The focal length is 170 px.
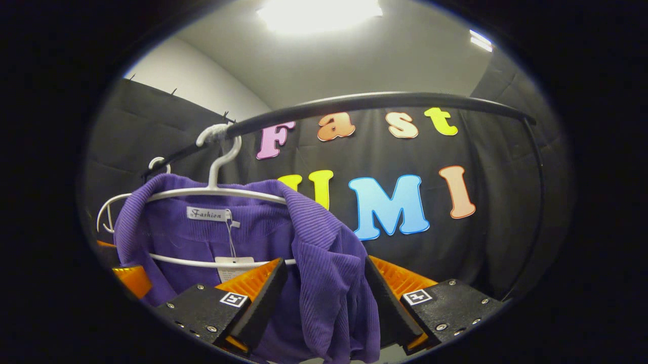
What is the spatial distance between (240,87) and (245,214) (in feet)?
8.895

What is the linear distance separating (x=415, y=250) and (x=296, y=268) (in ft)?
1.927

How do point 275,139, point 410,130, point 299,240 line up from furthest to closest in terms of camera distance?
point 275,139
point 410,130
point 299,240

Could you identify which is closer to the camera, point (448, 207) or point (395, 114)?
point (448, 207)

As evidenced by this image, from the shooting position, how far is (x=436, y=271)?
19.32 inches

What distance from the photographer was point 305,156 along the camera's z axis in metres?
0.885

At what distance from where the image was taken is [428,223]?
56.9 centimetres

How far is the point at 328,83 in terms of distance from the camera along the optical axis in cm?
205.5

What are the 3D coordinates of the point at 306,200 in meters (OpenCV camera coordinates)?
(-0.021, 0.019, 0.181)

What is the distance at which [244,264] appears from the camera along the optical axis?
14.7 cm

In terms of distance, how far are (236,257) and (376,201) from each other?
0.608 meters

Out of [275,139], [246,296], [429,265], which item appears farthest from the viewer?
[275,139]

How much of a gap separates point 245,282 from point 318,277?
0.255ft

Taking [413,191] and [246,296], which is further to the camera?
[413,191]

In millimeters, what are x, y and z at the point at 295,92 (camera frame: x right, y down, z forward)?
(-487, -1741, 2219)

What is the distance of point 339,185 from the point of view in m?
0.756

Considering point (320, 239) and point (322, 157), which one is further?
point (322, 157)

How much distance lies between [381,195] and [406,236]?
0.761 feet

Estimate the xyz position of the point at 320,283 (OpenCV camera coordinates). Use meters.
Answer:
(-0.005, 0.114, 0.140)

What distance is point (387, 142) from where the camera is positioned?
0.765 metres

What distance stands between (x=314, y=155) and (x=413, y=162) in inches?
20.38

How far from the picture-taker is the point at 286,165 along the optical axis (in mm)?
900

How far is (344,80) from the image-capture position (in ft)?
6.486
